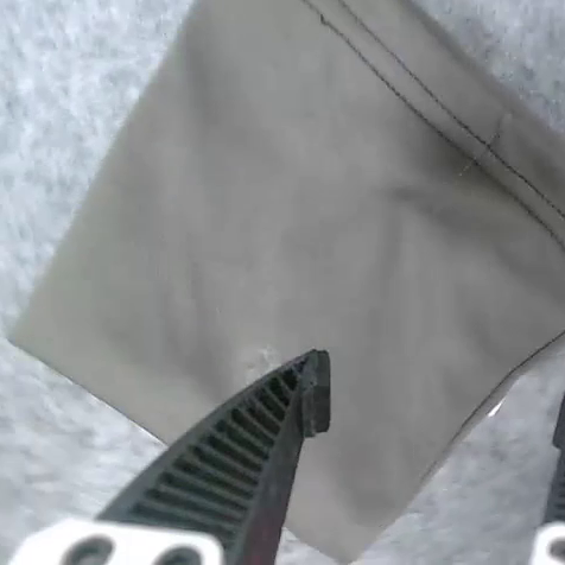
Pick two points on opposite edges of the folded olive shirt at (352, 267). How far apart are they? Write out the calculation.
True span ~ 17.4 cm
Endpoints: (130, 115), (516, 379)
Apparent span = sqrt((516 - 130)**2 + (379 - 115)**2) = 468 px
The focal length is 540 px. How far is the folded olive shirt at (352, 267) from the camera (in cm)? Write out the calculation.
Distance from the camera = focal length * true span / apparent span = 540 * 17.4 / 468 = 20.1 cm
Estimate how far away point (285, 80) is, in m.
0.185
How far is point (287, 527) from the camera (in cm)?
23.8
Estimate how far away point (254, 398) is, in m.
0.110
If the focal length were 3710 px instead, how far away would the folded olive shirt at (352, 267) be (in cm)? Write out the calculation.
Distance from the camera = focal length * true span / apparent span = 3710 * 17.4 / 468 = 137.9 cm
